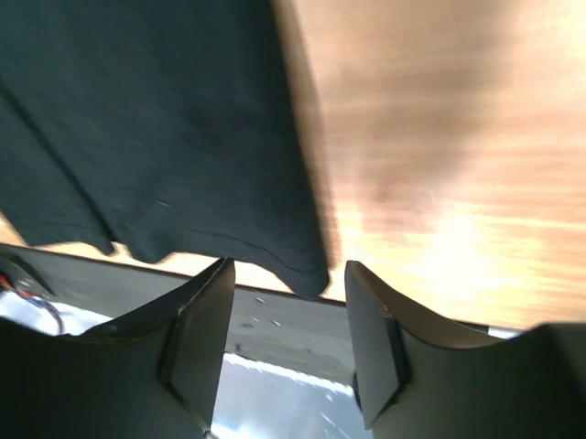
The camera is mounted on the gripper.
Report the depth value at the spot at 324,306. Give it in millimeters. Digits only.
221

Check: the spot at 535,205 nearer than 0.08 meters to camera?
no

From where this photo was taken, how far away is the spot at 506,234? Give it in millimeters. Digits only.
133

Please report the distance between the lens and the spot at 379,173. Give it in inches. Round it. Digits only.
5

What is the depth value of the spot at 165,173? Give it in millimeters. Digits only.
175

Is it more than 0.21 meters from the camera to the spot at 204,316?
no

